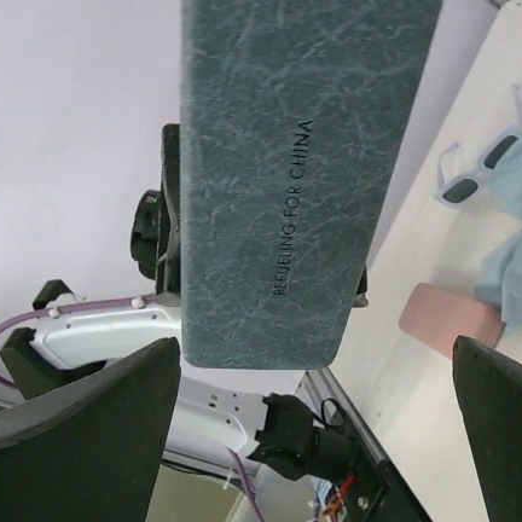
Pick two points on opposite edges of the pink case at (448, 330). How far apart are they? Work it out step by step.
True span ~ 6.7 cm
Opposite edges: (439, 351), (464, 296)
Span in pixels = sqrt((464 - 439)**2 + (351 - 296)**2) = 60 px
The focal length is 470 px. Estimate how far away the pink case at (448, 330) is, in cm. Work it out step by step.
Depth = focal length * true span / span in pixels = 470 * 6.7 / 60 = 52.5 cm
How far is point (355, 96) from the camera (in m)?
0.128
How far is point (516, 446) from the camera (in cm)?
10.0
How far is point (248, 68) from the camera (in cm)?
12.1
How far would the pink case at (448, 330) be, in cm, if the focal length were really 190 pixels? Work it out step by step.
Depth = focal length * true span / span in pixels = 190 * 6.7 / 60 = 21.2 cm
